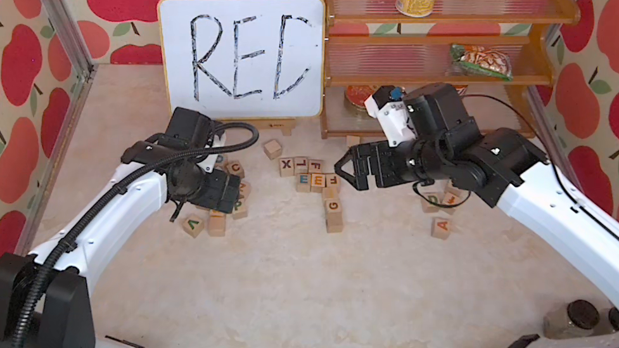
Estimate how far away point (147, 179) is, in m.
0.573
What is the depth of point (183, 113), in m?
0.695
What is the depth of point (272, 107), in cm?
104.9
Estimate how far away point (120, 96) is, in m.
1.169
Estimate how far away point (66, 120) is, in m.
1.181
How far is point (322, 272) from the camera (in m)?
0.886
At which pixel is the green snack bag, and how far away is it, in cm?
(484, 59), 95.5 cm
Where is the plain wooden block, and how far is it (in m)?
(273, 150), 1.032 m
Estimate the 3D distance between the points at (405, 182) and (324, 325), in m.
0.331
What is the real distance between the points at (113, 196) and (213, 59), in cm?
50.4
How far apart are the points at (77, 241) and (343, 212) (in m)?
0.596
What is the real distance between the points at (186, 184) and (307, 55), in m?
0.447
